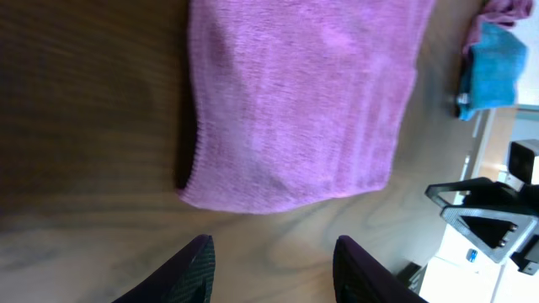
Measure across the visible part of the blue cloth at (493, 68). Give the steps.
Actual span ≈ 15.2 cm
Endpoints: (484, 108), (504, 29)
Span in the image = sqrt((504 - 484)^2 + (108 - 29)^2) = 81 px
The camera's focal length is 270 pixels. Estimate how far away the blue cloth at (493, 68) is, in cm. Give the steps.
Depth = focal length * actual span / span in the image = 270 * 15.2 / 81 = 50.7 cm
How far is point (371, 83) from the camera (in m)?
0.28
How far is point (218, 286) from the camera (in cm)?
18.9
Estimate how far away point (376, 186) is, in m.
0.34
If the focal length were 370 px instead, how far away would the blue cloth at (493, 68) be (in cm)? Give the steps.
Depth = focal length * actual span / span in the image = 370 * 15.2 / 81 = 69.4 cm
